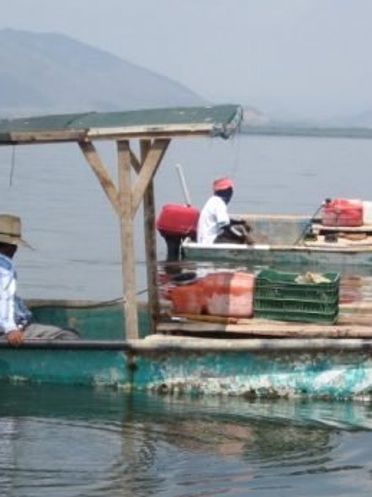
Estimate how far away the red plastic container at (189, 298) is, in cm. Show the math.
Opposite edges: (167, 297), (206, 297)
True size ≈ 34.0 cm
Size in the image = 206 − 167 = 39 px
Focal length ≈ 1350 px
Depth = focal length × true size / size in the image = 1350 × 34.0 / 39 = 1176.9 cm
